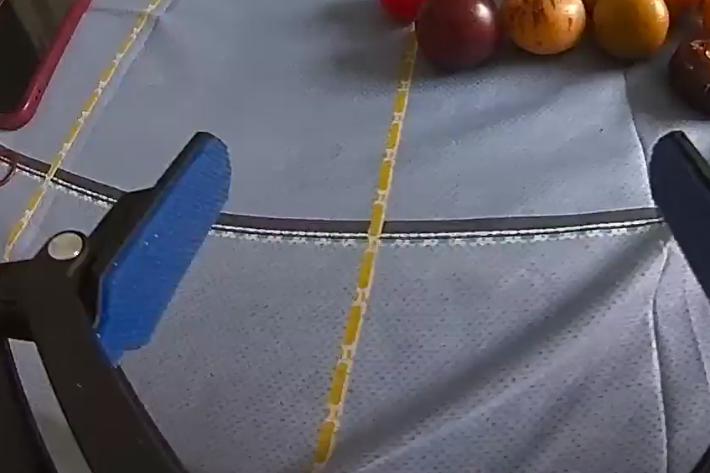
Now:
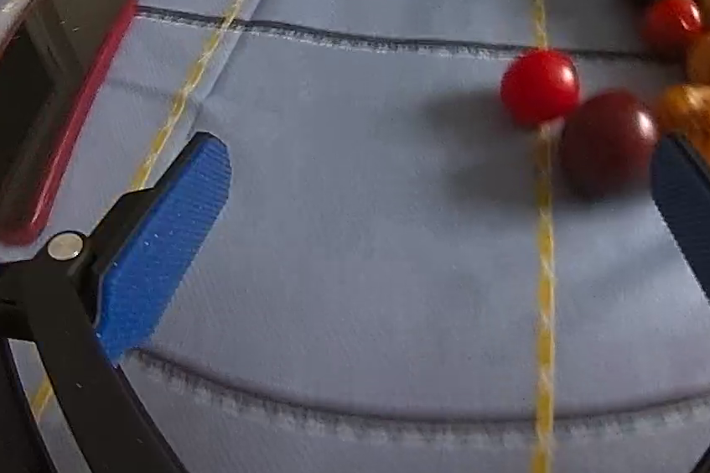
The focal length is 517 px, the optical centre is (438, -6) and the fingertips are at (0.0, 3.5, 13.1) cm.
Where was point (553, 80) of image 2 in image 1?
out of view
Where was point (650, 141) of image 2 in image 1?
[486, 22]
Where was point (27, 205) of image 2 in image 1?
[20, 97]
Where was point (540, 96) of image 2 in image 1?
out of view
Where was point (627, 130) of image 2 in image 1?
[465, 12]
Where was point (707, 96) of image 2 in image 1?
out of view
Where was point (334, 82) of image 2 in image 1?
out of view
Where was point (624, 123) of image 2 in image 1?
[462, 7]
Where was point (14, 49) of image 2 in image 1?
out of view
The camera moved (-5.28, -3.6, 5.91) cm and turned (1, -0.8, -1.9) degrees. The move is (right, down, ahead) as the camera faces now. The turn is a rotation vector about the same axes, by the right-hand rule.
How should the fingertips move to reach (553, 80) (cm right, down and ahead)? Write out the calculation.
In image 1: out of view, so can't triangulate
Depth ≈ 19.8 cm
Right of the camera = (x - centre x) · depth / focal length = (553 - 438) · 19.8 / 517 = 4.4 cm
Down from the camera = (y - centre y) · depth / focal length = (80 - (-6)) · 19.8 / 517 = 3.3 cm
Offset = (right, down, depth) - fingertips = (4.4, 3.3, 19.8) - (0.0, 3.5, 13.1) = (4.4, -0.2, 6.7) cm
Between the fingers? no
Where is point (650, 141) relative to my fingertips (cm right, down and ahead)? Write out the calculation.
In image 1: (486, 22)
Lens distortion: too large to triangulate
Depth ≈ 17.0 cm
Right of the camera ≈ 7.7 cm
Down from the camera ≈ 5.3 cm
Offset = (right, down, depth) - fingertips = (7.7, 5.3, 17.0) - (0.0, 3.5, 13.1) = (7.7, 1.8, 3.9) cm
Between the fingers? no
